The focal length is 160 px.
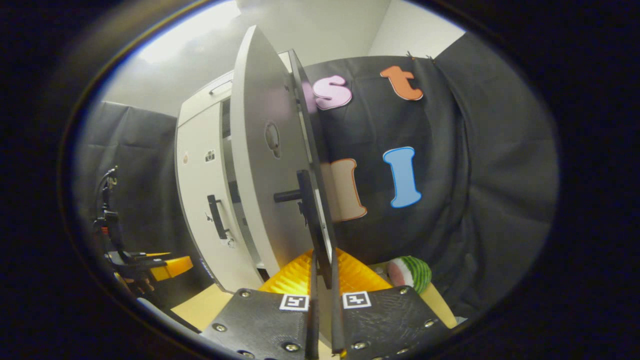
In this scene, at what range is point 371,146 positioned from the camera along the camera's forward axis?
2.034ft

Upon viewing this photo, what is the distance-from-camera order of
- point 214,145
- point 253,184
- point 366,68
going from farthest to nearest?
point 366,68 → point 214,145 → point 253,184

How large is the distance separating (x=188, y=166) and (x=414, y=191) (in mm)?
819

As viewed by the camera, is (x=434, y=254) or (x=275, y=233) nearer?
(x=275, y=233)

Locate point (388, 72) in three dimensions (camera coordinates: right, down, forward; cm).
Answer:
(32.6, -61.0, 54.7)

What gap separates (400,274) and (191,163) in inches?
33.15

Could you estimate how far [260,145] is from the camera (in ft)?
0.455

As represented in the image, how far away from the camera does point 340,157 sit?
0.643 meters

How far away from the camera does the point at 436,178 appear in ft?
1.932

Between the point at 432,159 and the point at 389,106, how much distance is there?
32.9 centimetres

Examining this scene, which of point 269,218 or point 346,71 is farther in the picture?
point 346,71

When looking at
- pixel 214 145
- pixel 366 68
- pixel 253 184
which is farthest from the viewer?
pixel 366 68

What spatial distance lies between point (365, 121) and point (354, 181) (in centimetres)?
29.2

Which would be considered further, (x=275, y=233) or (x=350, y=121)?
(x=350, y=121)

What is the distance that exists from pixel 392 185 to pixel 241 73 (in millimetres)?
653

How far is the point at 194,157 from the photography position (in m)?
0.320

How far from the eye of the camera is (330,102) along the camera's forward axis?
62.8 centimetres

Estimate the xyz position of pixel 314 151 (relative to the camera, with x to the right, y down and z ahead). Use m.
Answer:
(-0.014, -0.081, 0.342)

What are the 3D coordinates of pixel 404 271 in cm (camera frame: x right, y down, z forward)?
(33.2, 39.5, 48.9)

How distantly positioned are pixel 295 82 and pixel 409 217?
72.6cm

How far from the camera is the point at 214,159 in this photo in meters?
0.313

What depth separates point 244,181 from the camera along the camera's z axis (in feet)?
0.388

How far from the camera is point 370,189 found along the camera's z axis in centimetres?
64.2
